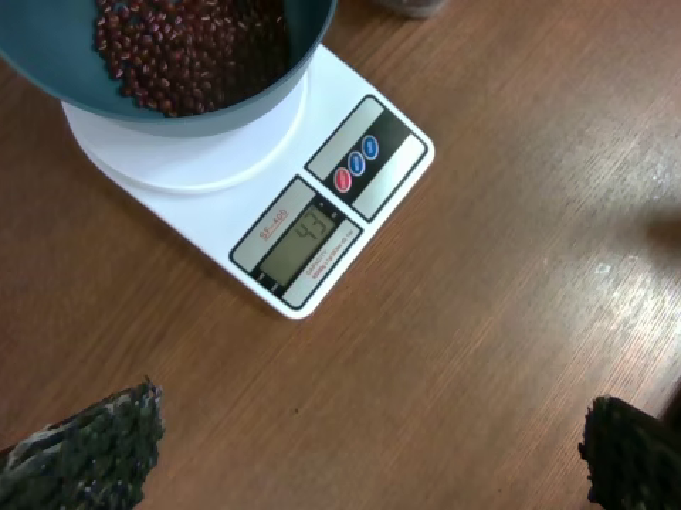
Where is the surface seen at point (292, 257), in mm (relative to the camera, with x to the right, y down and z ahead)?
(-29, 1, 293)

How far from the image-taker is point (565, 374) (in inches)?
12.34

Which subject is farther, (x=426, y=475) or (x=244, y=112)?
(x=426, y=475)

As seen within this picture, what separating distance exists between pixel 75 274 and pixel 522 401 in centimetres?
30.5

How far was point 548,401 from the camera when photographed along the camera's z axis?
311mm

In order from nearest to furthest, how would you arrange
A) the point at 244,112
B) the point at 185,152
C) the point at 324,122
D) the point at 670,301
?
the point at 244,112 < the point at 185,152 < the point at 324,122 < the point at 670,301

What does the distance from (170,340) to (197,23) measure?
194 mm

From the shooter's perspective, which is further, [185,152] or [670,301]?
[670,301]

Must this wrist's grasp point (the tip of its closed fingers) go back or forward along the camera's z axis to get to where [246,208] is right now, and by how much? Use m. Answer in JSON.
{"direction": "forward", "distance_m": 0.195}

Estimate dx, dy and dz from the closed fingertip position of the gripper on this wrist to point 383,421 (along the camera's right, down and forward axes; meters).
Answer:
(0.021, 0.076, 0.208)

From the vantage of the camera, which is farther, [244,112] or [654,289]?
[654,289]

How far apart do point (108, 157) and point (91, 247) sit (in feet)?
0.210

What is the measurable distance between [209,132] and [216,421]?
177 millimetres

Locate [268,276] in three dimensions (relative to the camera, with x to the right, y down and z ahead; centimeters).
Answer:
(-4.4, 1.4, 29.0)

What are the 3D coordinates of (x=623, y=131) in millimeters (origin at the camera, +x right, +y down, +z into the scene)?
(219, -96, 337)

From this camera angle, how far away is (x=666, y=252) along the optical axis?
12.93 inches

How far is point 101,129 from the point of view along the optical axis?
0.274 metres

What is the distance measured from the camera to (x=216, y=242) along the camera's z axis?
287mm

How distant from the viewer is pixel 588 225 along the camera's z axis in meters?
0.327

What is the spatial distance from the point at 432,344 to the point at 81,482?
25.7cm

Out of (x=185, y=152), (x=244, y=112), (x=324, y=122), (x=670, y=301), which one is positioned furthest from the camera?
(x=670, y=301)

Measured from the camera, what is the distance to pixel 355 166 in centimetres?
30.1

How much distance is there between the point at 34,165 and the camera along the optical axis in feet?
1.011

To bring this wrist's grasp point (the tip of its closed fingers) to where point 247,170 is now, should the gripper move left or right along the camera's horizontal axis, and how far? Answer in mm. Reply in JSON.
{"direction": "left", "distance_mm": 63}

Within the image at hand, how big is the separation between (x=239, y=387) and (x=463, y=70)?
273mm

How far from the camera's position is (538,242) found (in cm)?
32.3

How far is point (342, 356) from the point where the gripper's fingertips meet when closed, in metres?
0.214
